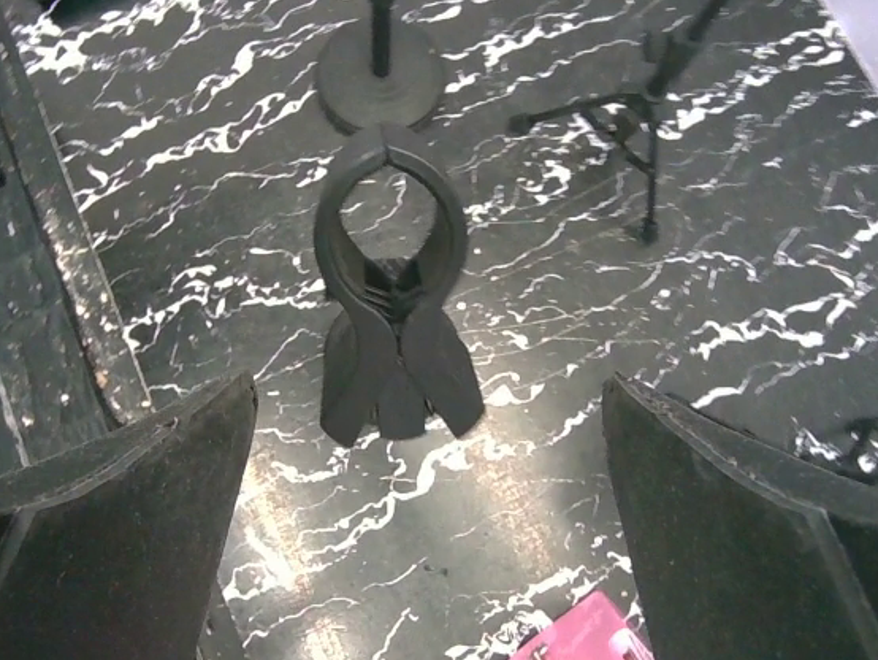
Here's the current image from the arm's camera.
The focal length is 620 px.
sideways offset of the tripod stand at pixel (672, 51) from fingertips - 155 mm to the right.
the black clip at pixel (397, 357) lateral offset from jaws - 9 mm to the left.
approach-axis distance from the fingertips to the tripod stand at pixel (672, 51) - 298 mm.
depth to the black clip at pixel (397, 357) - 191 mm.
